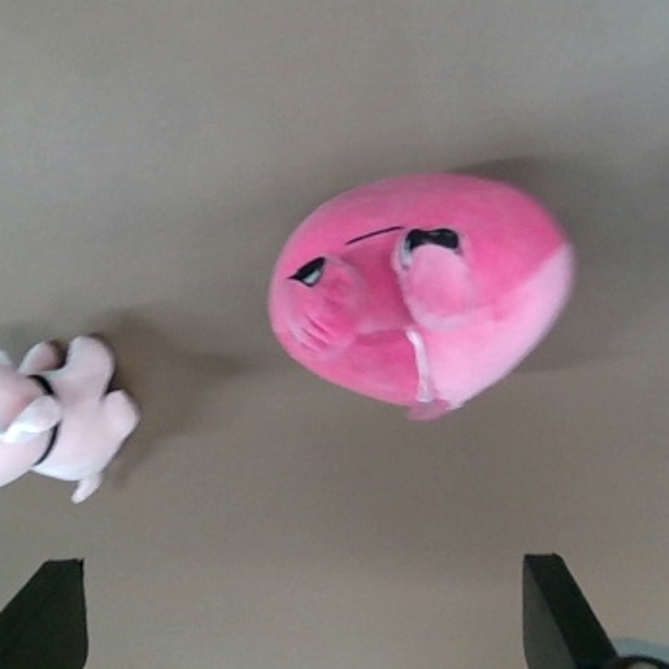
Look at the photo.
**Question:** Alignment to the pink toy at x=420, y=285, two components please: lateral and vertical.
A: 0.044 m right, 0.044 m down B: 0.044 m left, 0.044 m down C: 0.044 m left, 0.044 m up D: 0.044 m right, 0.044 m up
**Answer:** D

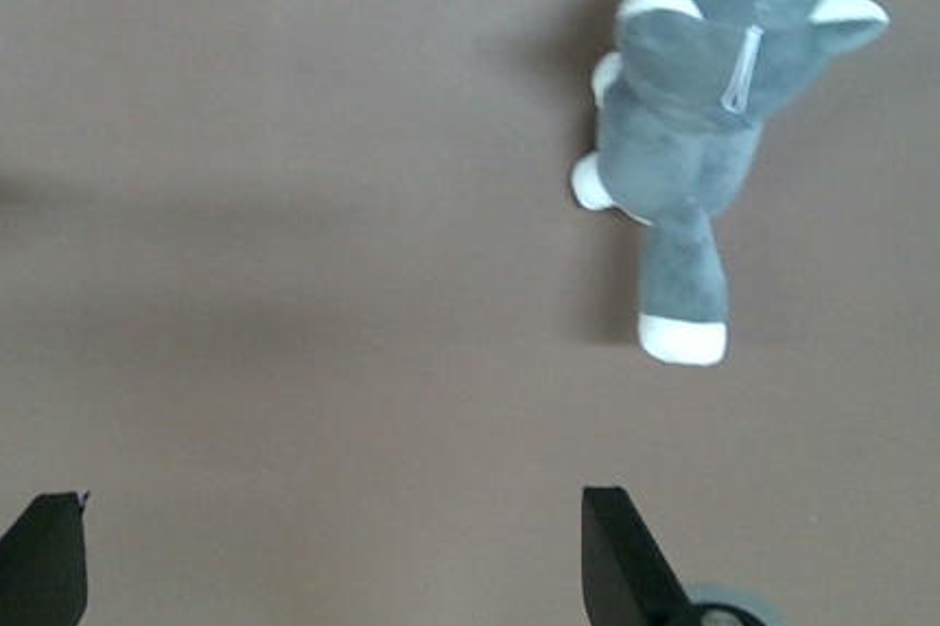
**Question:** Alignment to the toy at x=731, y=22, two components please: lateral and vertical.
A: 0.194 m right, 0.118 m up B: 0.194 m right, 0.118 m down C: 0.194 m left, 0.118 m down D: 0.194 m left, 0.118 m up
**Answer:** A

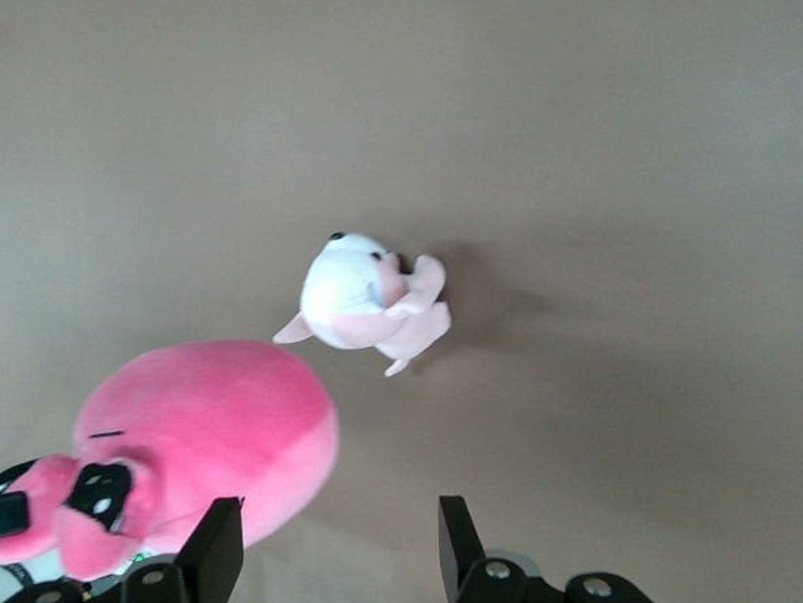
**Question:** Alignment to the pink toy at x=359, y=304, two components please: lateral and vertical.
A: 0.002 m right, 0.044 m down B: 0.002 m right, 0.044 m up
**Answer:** B

